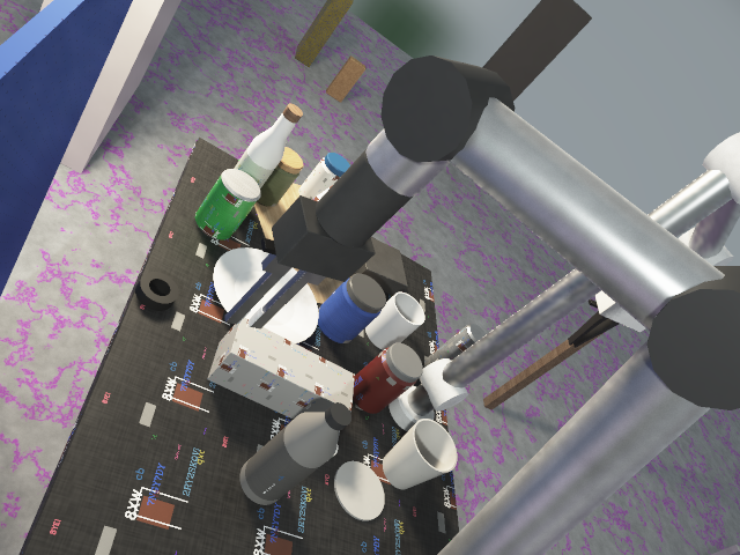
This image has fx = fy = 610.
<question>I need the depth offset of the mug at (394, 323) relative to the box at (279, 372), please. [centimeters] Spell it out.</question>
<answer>twenty-six centimetres</answer>
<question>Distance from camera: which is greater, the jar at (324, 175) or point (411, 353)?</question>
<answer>the jar at (324, 175)</answer>
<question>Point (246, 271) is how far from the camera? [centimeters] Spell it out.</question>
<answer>one hundred six centimetres</answer>
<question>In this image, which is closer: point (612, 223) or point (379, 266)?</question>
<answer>point (612, 223)</answer>
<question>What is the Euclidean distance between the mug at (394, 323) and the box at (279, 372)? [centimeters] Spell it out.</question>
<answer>thirty-one centimetres</answer>
